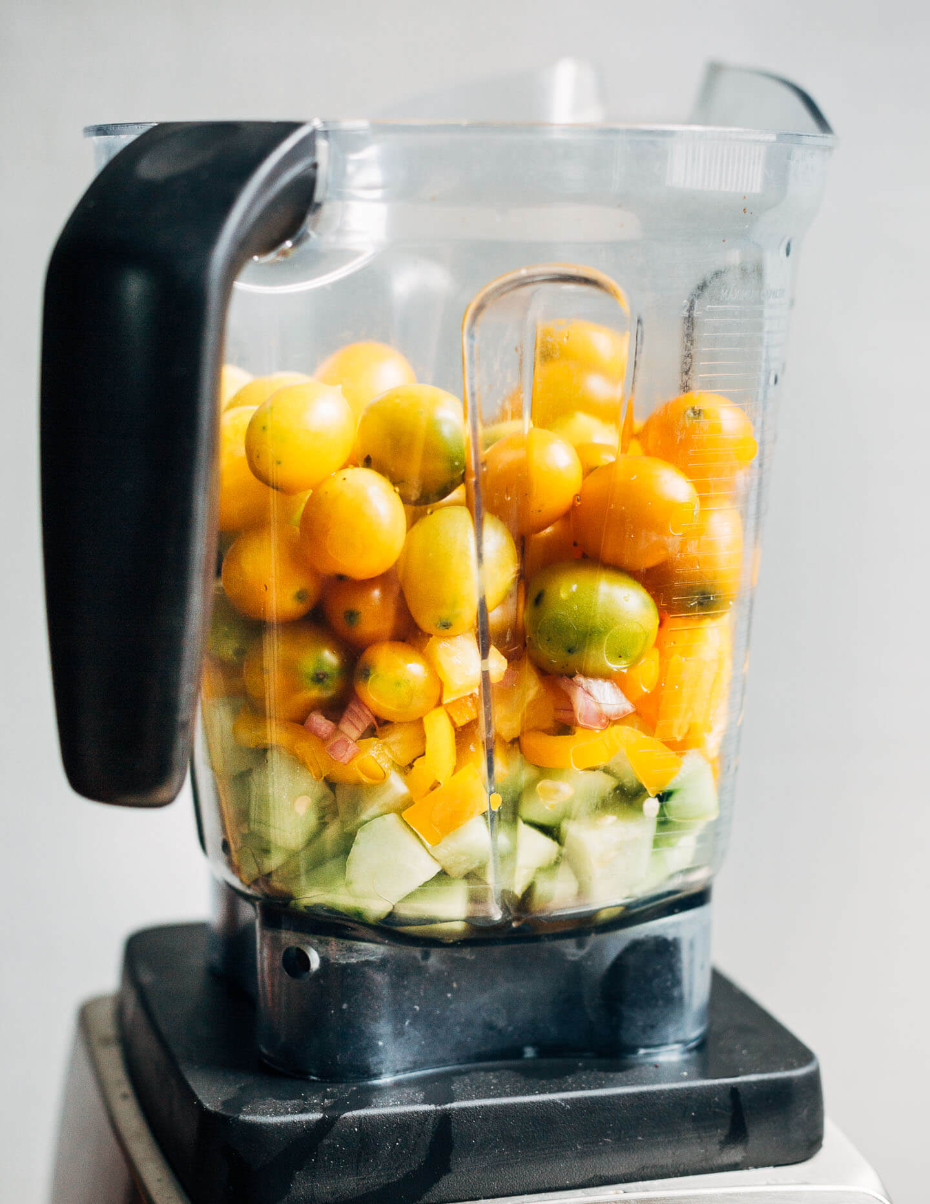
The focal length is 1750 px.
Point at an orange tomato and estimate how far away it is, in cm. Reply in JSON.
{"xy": [245, 482], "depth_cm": 39.3}
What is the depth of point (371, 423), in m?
0.384
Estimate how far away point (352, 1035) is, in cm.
41.6
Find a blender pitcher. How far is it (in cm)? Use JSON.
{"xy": [432, 550], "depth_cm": 38.7}
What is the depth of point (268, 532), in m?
0.393
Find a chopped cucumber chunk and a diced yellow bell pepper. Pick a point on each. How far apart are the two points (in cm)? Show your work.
Chopped cucumber chunk: at (285, 802), depth ~ 40.2 cm
Diced yellow bell pepper: at (603, 752), depth ~ 40.4 cm
Offset in the image plane ~ 7.4 cm
Depth offset = 40.4 - 40.2 = 0.2 cm
Total distance = sqrt(offset in the image plane**2 + depth offset**2) = sqrt(7.4**2 + 0.2**2) = 7.4 cm
